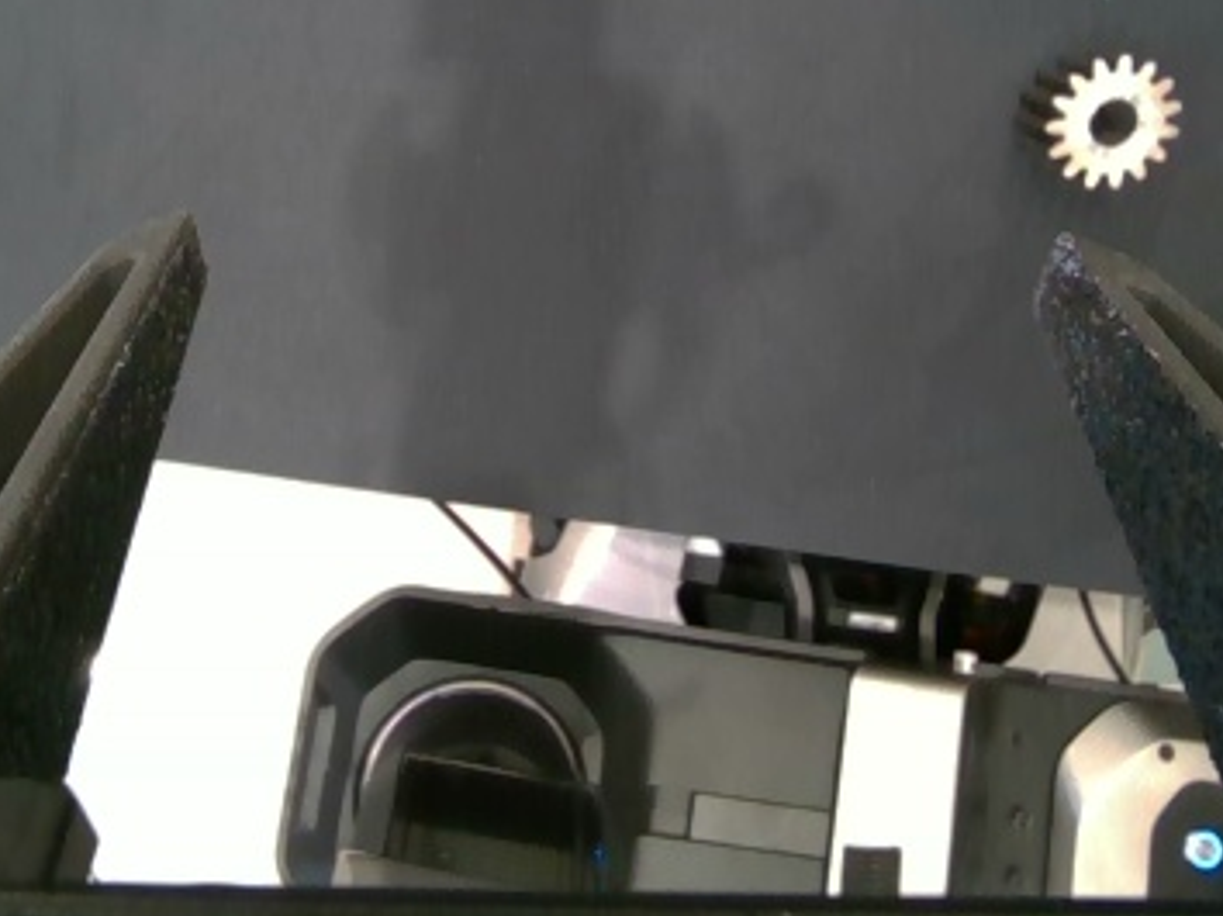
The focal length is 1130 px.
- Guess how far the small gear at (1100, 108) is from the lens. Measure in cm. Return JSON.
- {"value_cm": 36.0}
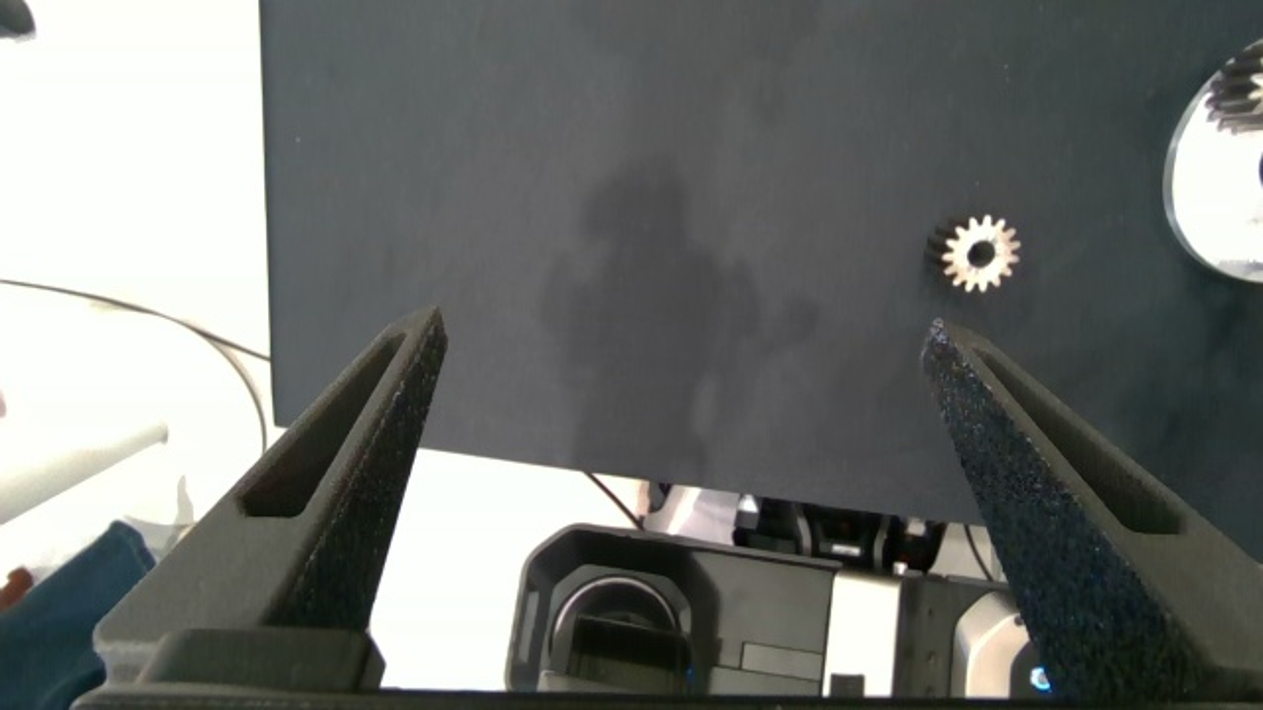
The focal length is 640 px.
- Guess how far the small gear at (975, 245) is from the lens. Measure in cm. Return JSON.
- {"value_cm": 35.8}
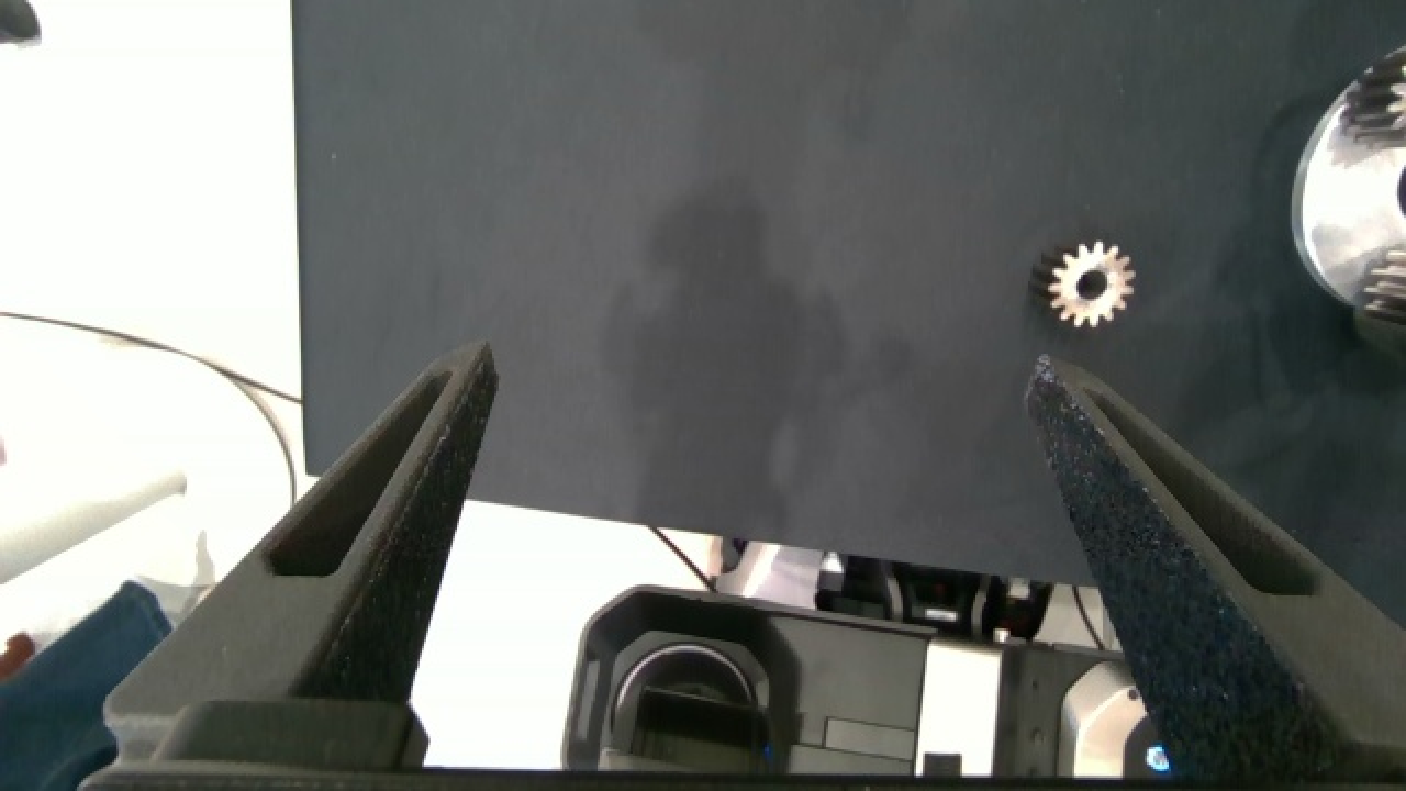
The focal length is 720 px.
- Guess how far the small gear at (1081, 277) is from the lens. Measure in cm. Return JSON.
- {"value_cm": 36.0}
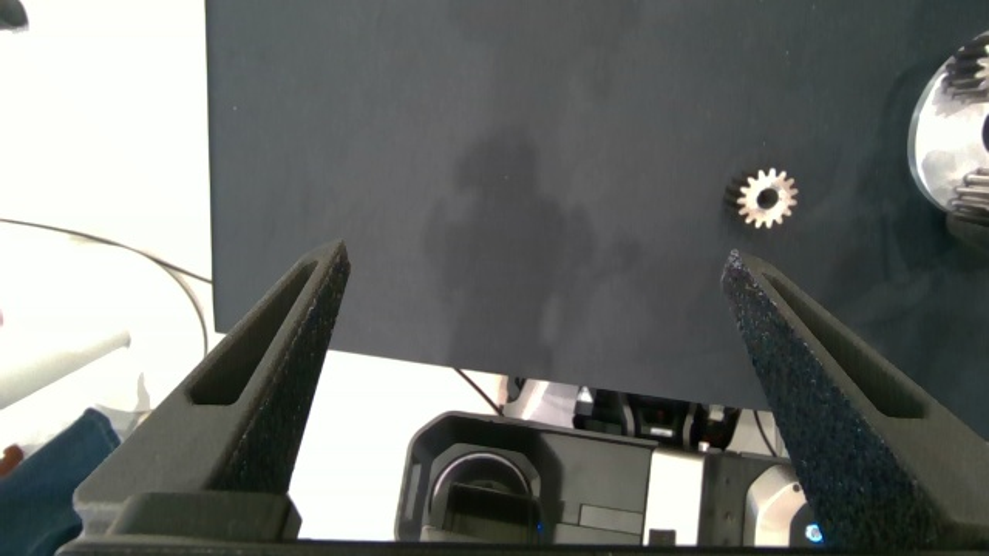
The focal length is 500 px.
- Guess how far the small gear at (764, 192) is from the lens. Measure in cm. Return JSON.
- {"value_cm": 35.7}
